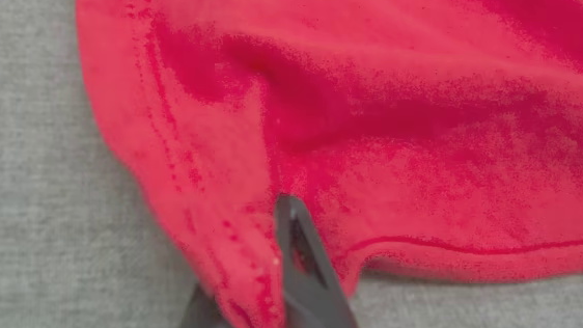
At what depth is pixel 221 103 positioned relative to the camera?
4.52 inches

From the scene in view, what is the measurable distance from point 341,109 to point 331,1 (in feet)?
0.125

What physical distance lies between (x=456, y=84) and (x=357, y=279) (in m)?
0.053

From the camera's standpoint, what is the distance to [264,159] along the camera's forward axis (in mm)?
108

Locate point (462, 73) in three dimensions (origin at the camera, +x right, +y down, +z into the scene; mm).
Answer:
(41, -22, 123)

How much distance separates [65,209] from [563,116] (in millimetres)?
115

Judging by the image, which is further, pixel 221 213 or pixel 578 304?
pixel 578 304

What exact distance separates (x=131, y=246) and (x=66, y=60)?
52 mm

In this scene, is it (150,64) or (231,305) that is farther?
(150,64)

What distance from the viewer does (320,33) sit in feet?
0.430

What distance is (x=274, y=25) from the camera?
0.411 feet

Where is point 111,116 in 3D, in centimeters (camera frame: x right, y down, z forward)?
(-3.9, -1.0, 10.9)

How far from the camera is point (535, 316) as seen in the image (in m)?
0.110

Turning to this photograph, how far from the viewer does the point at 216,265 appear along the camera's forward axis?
0.081 m

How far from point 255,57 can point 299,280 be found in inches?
2.22

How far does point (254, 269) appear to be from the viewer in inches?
3.21

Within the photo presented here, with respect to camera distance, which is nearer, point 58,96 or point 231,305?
point 231,305

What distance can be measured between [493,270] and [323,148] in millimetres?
47

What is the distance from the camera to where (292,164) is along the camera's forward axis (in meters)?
0.115

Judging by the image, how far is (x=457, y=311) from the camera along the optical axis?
4.22 inches

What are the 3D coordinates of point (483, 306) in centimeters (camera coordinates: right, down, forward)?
(4.1, 3.1, 10.9)
